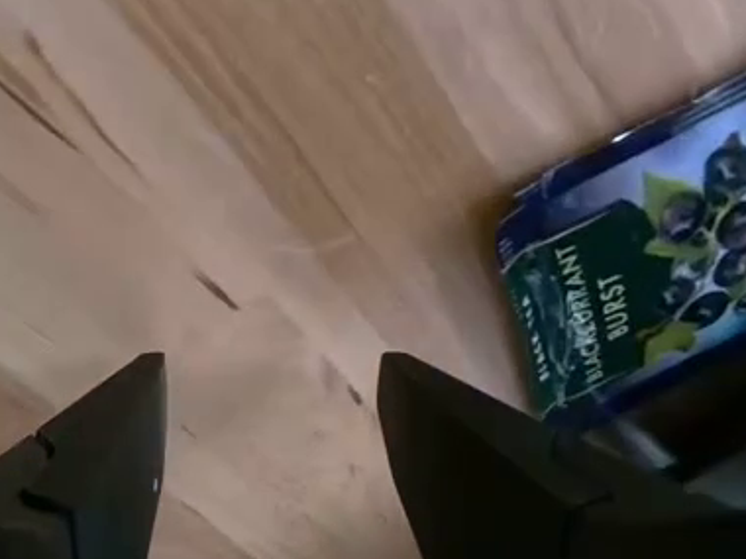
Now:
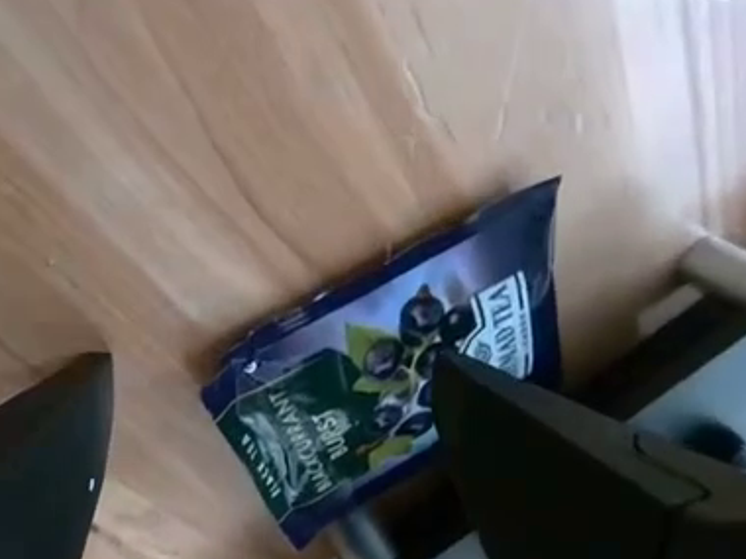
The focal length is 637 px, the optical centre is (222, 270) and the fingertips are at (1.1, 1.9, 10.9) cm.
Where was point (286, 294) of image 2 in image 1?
[582, 135]
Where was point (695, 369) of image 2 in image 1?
out of view
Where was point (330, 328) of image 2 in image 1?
[627, 177]
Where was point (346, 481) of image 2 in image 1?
[616, 376]
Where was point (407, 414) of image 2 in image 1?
[698, 293]
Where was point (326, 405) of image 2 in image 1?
[614, 268]
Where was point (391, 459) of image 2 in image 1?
[670, 355]
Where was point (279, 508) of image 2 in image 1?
[545, 398]
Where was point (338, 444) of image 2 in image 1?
[620, 320]
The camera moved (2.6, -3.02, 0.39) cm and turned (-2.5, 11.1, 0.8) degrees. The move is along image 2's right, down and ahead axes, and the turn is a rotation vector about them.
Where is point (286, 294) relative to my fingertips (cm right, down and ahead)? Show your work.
In image 1: (582, 135)
Lens distortion: small
Without the rotation = (582, 135) rotated by (2.5, -11.1, -0.8) degrees = (434, 114)
Parallax in y = 114 - 294 = -180 px
Pixels from centre = 114 - 270 = -156 px
Depth = (focal length × move down - pixels from centre × move ahead) / parallax = (637 × (-3.02) - (-156) × 0.39) / (-180) = (-1923.74 - (-60.84)) / (-180) = -1862.9 / (-180) = 10.3 cm
Right of the camera = (x - centre x) × depth / focal length = (286 - 222) × 10.3 / 637 = 1.0 cm
Down from the camera = (y - centre y) × depth / focal length = (294 - 270) × 10.3 / 637 = 0.4 cm
Offset = (right, down, depth) - fingertips = (1.0, 0.4, 10.3) - (1.1, 1.9, 10.9) = (-0.1, -1.5, -0.6) cm
Between the fingers? maybe
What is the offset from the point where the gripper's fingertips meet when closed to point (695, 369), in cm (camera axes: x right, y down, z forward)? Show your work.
In image 1: out of view, so can't triangulate
Depth by eye ≈ 12.4 cm
Right of the camera = (x - centre x) × depth / focal length = (695 - 222) × 12.4 / 637 = 9.2 cm
Down from the camera = (y - centre y) × depth / focal length = (369 - 270) × 12.4 / 637 = 1.9 cm
Offset = (right, down, depth) - fingertips = (9.2, 1.9, 12.4) - (1.1, 1.9, 10.9) = (8.1, 0.0, 1.5) cm
Between the fingers? no
